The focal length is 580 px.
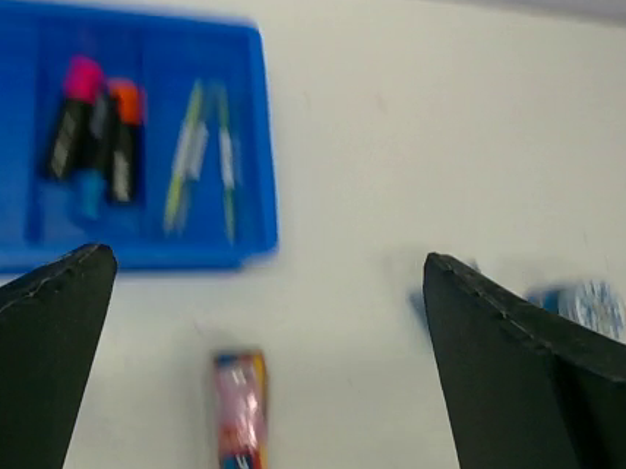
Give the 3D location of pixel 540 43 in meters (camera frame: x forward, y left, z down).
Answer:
(0.710, -0.283, -0.239)

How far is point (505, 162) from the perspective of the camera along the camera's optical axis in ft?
2.09

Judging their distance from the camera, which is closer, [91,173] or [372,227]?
[91,173]

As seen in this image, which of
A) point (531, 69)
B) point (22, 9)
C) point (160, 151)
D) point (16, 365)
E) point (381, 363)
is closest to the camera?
point (16, 365)

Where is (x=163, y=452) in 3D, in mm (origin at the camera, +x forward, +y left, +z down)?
(438, 113, 164)

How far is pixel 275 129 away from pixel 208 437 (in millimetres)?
275

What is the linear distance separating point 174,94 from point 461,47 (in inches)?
13.57

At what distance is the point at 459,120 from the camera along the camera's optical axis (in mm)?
628

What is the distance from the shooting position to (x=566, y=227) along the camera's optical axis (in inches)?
25.40

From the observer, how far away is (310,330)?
50.5 cm

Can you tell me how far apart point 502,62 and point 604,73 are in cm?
16.5

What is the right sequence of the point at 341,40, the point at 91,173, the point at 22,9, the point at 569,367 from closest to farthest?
1. the point at 569,367
2. the point at 22,9
3. the point at 91,173
4. the point at 341,40

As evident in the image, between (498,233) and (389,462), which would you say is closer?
(389,462)

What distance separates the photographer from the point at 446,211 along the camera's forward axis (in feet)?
1.94

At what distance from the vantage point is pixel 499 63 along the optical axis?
67.4 centimetres

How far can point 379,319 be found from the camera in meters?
0.53

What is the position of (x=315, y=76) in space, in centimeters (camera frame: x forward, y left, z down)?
(57.2, -0.2, -16.0)

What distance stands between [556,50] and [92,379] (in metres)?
0.65

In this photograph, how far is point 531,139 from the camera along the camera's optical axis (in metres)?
0.66

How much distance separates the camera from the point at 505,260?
601mm

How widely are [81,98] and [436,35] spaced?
1.310 ft

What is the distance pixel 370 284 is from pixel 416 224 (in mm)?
82

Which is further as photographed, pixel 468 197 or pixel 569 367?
pixel 468 197
